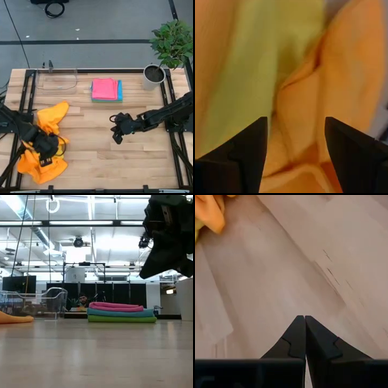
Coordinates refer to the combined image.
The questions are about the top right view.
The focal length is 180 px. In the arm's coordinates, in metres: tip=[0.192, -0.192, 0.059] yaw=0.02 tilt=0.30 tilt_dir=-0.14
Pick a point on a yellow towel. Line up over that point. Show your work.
Yellow towel: at (253, 66)
Where the gripper would land: (286, 109)
Gap right in the image ≈ -0.020 m
Gap up in the image ≈ 0.029 m
Image right, in the arm's axes = (cos(yaw), sin(yaw)) = (cos(0.02), sin(0.02)) = (1.000, 0.020)
Image up, in the arm's axes = (-sin(yaw), cos(yaw)) = (-0.020, 1.000)
Move = gap right * image right + gap up * image up = -0.020 * (1.000, 0.020) + 0.029 * (-0.020, 1.000) = (-0.021, 0.029) m
Target = tip + move = (0.192, -0.192) + (-0.021, 0.029) = (0.171, -0.163) m
Distance to move = sqrt((-0.021)^2 + 0.029^2) = 0.036 m
Lined up already (within 0.02 m)? 0.036 >= 0.02, so no
